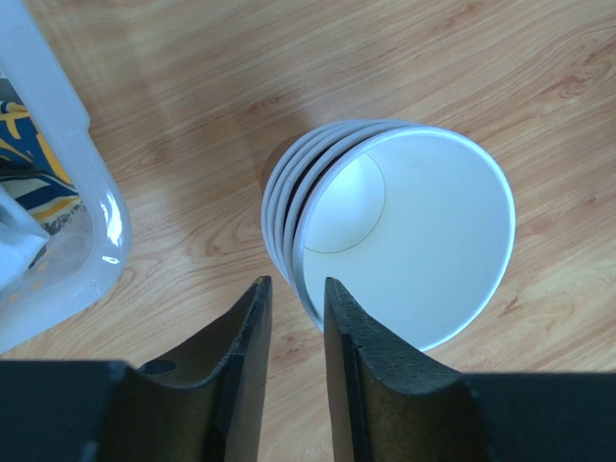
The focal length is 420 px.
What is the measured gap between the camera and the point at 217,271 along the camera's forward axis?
288mm

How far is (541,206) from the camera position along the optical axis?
13.44 inches

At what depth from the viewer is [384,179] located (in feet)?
0.740

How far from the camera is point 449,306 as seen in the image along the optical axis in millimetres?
174

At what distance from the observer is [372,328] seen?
0.096m

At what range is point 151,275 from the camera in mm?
277

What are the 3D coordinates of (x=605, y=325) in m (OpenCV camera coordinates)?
(0.285, 0.091, 0.401)

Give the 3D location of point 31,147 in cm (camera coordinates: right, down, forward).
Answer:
(-11.9, -3.6, 17.5)

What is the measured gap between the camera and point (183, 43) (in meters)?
0.242

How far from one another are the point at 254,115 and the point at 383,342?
20.8 cm

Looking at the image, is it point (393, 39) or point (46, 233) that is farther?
point (393, 39)

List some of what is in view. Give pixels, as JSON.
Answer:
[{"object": "clear bin", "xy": [76, 222]}]

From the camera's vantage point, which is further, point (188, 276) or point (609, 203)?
point (609, 203)

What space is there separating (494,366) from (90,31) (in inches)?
15.86

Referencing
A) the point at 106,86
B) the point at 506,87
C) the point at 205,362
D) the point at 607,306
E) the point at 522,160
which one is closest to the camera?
the point at 205,362

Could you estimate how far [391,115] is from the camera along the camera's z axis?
28.7 centimetres

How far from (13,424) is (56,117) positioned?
0.145 metres

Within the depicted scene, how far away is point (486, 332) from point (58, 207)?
1.113ft
